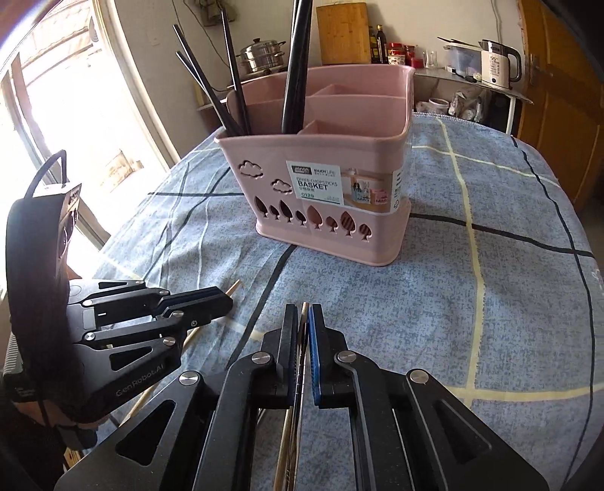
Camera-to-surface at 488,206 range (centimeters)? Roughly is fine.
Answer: 19 centimeters.
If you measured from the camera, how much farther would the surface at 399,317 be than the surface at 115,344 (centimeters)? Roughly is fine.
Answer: 6 centimeters.
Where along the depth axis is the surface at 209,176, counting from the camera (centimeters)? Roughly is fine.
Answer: 34 centimeters.
